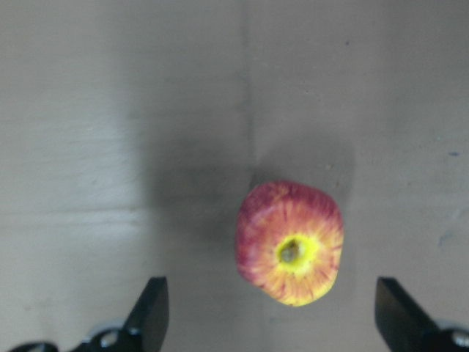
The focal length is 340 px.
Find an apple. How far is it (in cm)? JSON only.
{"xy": [290, 225], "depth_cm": 17.3}
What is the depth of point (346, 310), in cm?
25.2
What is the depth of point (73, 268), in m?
0.246
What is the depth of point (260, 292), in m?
0.249
